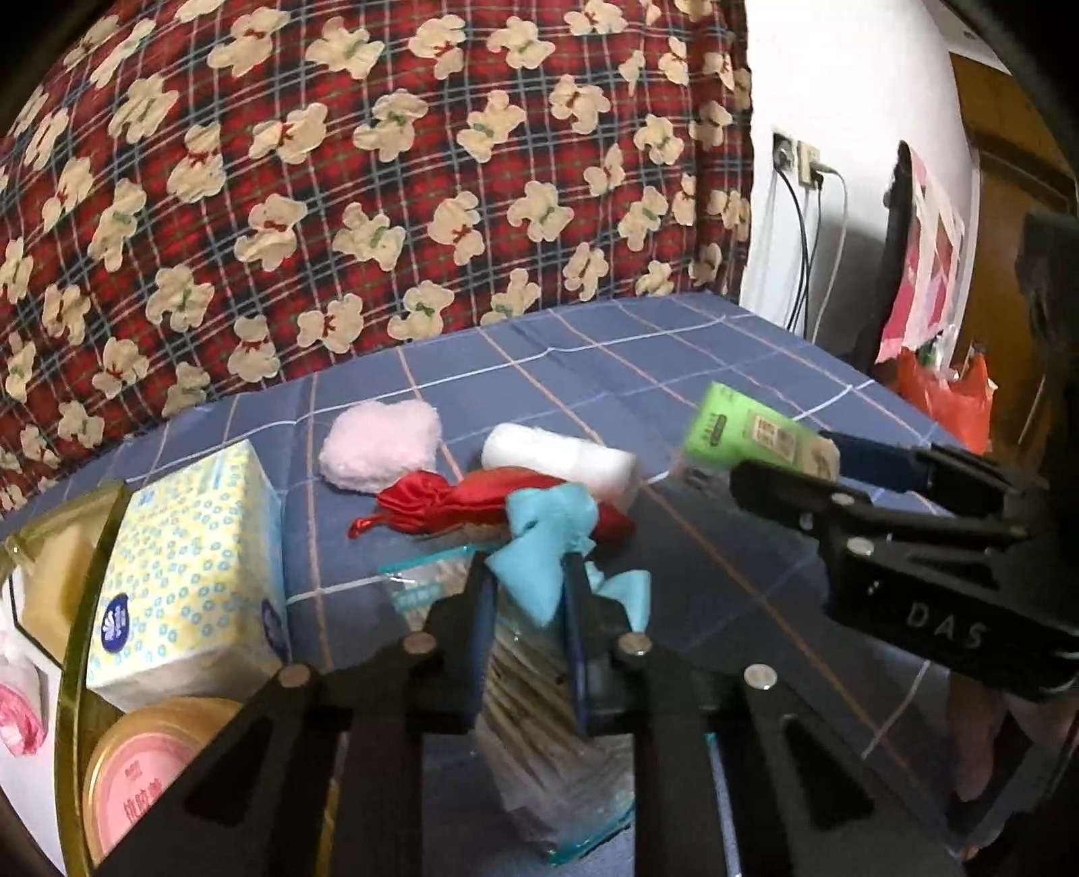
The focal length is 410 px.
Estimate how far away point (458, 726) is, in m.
0.062
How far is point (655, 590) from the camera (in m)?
0.171
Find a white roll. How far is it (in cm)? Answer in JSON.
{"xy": [608, 473], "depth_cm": 18.9}
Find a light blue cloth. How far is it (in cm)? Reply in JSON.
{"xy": [552, 522], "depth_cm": 11.9}
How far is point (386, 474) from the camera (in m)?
0.215
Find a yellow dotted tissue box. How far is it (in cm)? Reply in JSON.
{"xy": [193, 591], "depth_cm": 10.7}
